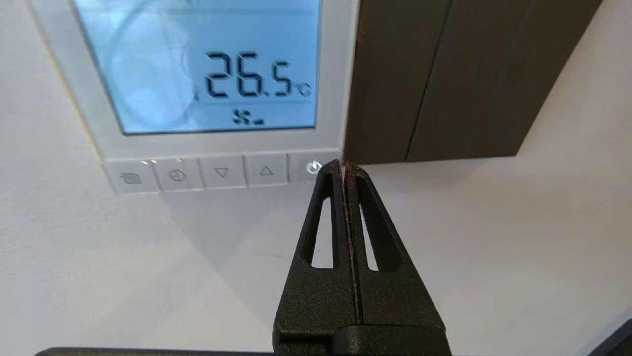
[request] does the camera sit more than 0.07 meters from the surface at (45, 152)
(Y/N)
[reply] Y.
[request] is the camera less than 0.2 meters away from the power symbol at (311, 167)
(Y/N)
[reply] Y.
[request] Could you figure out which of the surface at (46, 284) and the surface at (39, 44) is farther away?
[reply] Farther: the surface at (46, 284)
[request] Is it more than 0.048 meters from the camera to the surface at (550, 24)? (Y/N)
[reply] Y.
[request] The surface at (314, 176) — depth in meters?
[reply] 0.121 meters, roughly.
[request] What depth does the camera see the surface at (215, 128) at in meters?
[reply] I'd estimate 0.104 meters.
